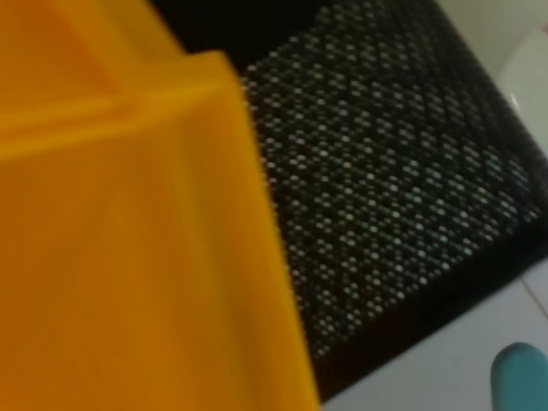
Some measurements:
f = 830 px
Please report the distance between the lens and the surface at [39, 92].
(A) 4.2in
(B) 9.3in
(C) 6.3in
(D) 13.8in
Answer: A
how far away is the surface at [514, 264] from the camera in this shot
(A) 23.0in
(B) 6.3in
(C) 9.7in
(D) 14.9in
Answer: B
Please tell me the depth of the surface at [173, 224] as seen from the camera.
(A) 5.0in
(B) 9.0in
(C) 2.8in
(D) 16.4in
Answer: A
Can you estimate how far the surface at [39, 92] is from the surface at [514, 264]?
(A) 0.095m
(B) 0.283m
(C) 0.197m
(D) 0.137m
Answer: A
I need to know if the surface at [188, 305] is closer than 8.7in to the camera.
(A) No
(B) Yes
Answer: B
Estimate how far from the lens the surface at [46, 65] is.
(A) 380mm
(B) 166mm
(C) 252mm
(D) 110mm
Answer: D
